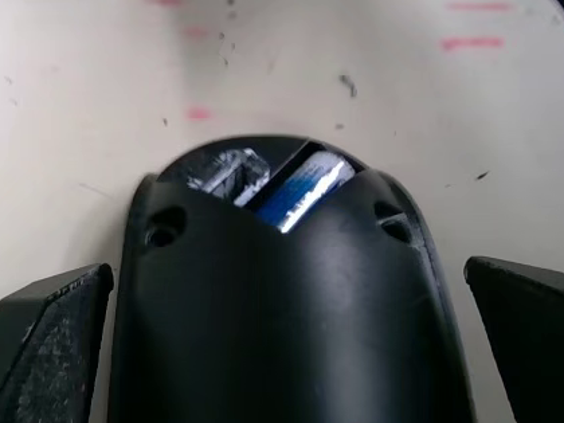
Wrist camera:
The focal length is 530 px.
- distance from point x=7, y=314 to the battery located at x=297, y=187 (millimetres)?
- 62 mm
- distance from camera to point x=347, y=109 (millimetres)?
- 159 mm
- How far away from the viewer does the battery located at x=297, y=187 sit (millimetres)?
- 112 mm
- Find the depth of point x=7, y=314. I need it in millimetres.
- 68 mm
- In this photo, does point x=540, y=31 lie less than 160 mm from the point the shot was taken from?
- no
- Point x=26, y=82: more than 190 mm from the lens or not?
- no
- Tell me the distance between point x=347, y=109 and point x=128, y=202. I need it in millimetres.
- 71 mm
